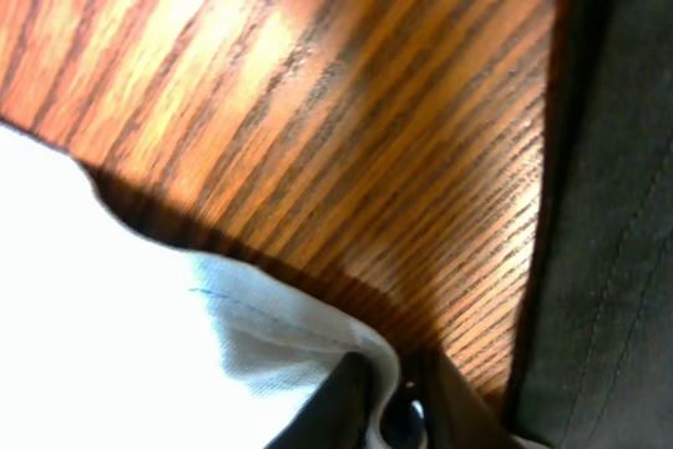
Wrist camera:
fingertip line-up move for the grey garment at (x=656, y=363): right by 2.4 inches / up by 0.1 inches
